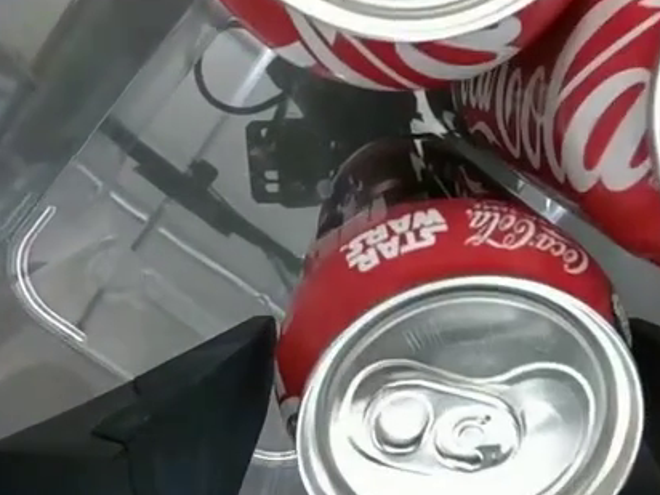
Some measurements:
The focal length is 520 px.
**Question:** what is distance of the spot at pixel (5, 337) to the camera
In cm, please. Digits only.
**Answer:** 22.5

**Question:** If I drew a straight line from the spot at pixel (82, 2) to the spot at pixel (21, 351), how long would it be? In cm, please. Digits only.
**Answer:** 13.8

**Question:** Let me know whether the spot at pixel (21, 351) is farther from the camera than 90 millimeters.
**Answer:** yep

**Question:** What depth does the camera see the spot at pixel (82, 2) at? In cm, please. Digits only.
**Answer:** 18.2

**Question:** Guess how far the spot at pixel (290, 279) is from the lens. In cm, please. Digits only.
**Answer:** 20.7

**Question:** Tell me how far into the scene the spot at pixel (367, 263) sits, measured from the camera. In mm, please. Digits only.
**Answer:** 82

